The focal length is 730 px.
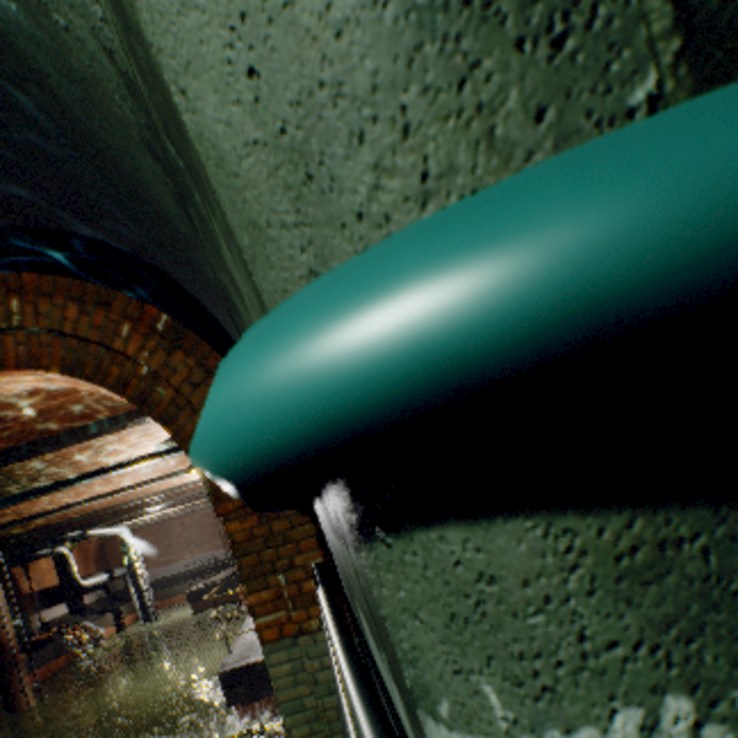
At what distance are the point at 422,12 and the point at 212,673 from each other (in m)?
38.8

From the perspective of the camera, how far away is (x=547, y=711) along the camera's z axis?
1.64 ft

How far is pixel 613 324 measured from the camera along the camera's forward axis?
0.39 m

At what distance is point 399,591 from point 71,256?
15.1ft

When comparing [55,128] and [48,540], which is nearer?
[55,128]

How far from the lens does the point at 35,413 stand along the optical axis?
9.33 meters

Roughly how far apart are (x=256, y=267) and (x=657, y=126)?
1.21 ft

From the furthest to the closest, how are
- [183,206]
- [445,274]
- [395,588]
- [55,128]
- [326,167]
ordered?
1. [55,128]
2. [183,206]
3. [395,588]
4. [326,167]
5. [445,274]

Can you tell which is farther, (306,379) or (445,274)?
(306,379)

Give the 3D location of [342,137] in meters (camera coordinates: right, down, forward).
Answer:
(-0.02, -0.15, 0.54)

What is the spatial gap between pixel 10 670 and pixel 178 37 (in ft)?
80.5

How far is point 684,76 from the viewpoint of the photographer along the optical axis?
514mm

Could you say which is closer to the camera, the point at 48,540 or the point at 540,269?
the point at 540,269

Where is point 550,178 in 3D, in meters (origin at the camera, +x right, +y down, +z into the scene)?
(0.09, -0.09, 0.41)

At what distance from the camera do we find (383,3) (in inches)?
20.6

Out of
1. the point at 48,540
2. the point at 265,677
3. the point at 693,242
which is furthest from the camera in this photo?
the point at 48,540

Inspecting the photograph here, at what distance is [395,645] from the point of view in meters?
0.66

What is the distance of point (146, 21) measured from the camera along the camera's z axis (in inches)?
28.4

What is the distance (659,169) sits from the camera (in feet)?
1.28

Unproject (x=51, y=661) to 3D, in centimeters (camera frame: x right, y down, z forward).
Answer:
(-1312, 1202, 2703)

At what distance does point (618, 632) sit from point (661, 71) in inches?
13.8

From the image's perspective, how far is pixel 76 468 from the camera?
1437 cm

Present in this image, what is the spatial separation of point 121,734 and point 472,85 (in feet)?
113
